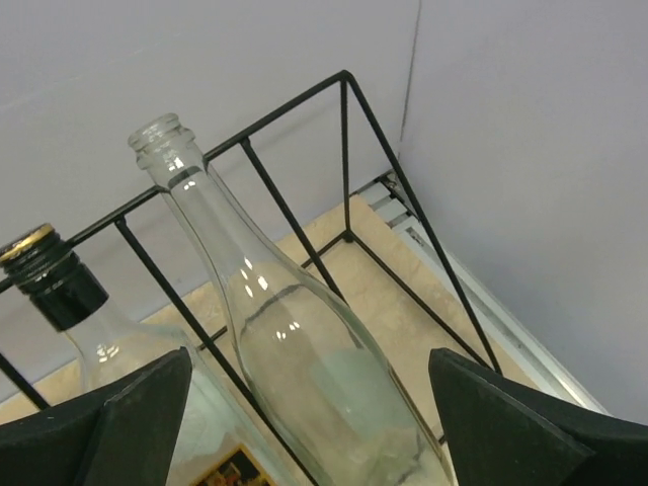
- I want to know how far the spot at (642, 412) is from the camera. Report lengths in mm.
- Approx. 360 millimetres.
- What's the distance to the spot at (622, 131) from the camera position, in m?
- Approx. 0.264 metres.
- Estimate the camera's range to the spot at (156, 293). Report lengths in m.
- Approx. 0.423 metres.
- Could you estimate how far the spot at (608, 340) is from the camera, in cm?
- Approx. 35.7 centimetres.
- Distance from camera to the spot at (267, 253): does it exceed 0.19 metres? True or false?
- True.
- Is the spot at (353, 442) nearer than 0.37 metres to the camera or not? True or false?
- True.
